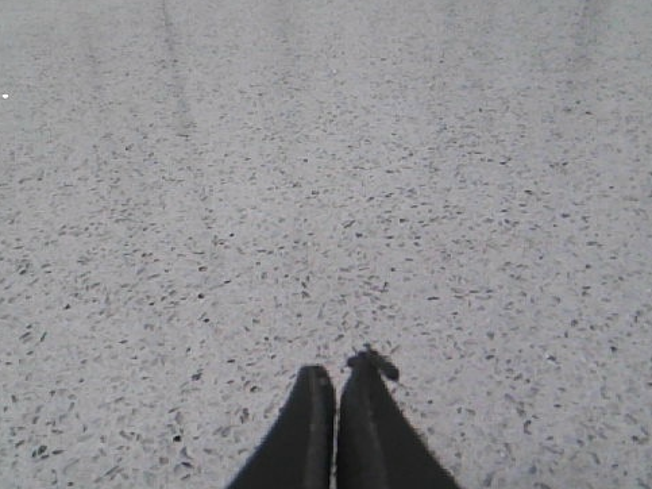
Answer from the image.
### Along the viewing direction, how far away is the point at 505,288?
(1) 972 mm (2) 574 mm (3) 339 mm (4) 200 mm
4

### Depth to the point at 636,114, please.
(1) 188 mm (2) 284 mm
2

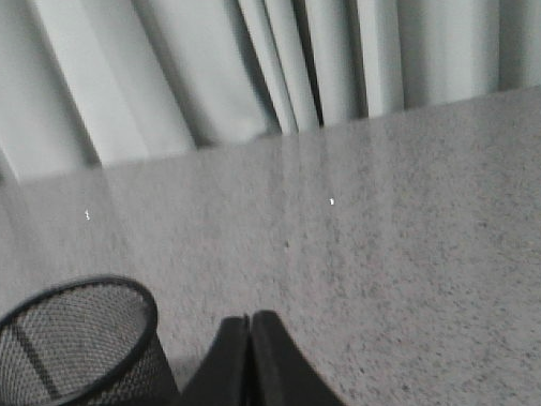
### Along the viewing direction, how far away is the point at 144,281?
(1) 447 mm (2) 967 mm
1

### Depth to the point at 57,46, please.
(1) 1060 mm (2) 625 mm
2

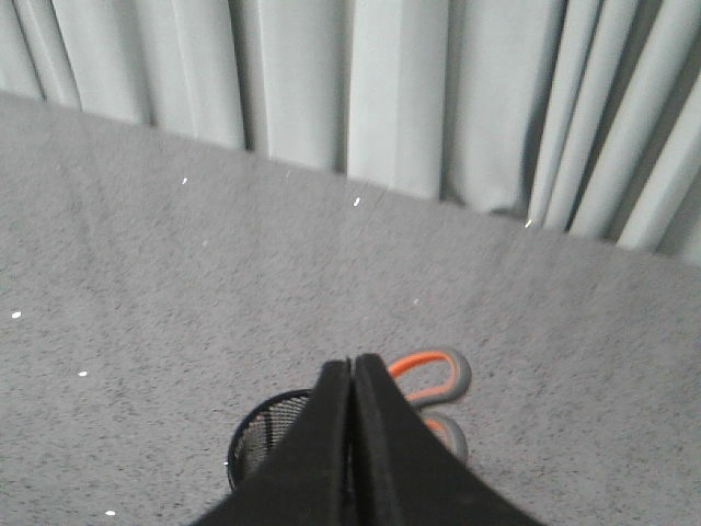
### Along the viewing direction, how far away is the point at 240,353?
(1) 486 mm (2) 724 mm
1

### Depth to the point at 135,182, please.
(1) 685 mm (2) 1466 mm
1

